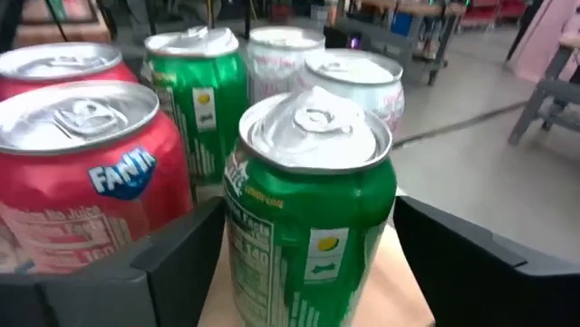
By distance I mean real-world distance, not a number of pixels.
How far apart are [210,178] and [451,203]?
1803 mm

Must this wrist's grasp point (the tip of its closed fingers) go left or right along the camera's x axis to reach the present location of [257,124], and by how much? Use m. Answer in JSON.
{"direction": "left", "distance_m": 0.021}

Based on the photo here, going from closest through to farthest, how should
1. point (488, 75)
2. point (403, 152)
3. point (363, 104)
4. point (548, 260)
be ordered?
point (548, 260) → point (363, 104) → point (403, 152) → point (488, 75)

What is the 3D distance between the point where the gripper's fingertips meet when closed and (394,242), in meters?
0.137

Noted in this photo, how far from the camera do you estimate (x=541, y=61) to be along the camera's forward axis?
10.887 feet

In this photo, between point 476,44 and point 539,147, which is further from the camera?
point 476,44

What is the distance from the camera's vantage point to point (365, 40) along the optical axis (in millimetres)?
3334

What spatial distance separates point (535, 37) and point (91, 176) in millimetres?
4556

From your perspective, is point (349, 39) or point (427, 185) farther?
point (349, 39)

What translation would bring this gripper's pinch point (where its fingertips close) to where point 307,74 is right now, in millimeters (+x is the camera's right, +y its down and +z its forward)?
(0, -64, 47)

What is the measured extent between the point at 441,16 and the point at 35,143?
3430 millimetres

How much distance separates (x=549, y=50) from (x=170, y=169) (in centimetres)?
446.3

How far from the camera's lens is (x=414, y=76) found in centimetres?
324.6

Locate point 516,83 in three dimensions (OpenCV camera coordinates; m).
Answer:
(2.700, -0.914, 3.440)

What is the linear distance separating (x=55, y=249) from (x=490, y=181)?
2.244 m

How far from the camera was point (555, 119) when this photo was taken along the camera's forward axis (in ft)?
7.063

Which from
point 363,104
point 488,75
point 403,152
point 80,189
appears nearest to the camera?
point 80,189

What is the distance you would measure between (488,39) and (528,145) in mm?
3854

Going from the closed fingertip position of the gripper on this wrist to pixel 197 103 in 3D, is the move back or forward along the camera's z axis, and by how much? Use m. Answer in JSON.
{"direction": "forward", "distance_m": 0.057}

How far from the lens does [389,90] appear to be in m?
0.148

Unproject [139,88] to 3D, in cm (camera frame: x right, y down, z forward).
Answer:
(-6.1, -2.9, 11.9)

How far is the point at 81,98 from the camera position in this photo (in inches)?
4.41

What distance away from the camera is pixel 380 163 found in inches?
3.60

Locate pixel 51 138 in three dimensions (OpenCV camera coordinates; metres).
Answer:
(-0.073, -0.007, 0.090)

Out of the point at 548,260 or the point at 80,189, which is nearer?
the point at 548,260

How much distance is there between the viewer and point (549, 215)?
1625 millimetres

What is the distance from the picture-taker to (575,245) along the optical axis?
146.2cm
